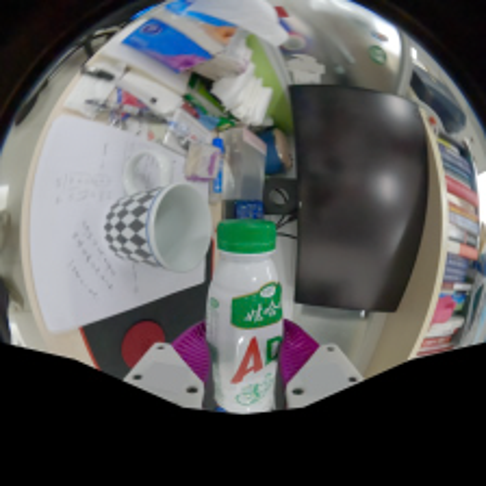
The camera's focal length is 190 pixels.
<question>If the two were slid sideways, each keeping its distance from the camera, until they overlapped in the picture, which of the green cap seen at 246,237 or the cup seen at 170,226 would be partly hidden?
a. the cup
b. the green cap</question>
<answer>a</answer>
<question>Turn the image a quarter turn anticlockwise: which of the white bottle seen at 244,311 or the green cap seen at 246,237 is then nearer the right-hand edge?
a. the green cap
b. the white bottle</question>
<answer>b</answer>
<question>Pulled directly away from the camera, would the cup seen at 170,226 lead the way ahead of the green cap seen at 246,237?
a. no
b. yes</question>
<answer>b</answer>
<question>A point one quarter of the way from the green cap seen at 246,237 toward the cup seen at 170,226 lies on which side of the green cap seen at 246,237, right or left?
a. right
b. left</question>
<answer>b</answer>
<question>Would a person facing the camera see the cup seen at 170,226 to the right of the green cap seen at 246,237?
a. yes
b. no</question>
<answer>a</answer>
